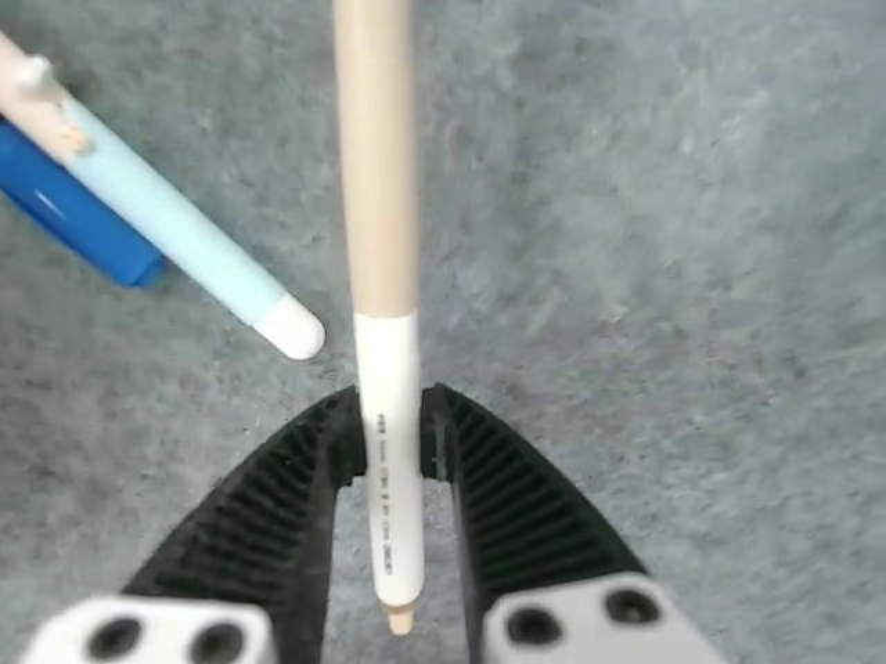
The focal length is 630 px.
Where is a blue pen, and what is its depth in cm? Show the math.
Location: (83, 213)
Edge pixels: (49, 231), (86, 188)
Size in pixels = √((86 − 49)² + (231 − 188)²) = 57 px
True size ≈ 1.2 cm
Depth = focal length × true size ÷ size in pixels = 630 × 1.2 ÷ 57 = 13.3 cm
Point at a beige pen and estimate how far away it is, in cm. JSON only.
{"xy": [377, 208], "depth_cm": 10.3}
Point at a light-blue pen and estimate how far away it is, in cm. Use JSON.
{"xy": [182, 235], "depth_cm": 13.3}
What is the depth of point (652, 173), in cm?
13.7
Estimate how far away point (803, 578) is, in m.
0.18
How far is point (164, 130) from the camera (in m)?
0.13
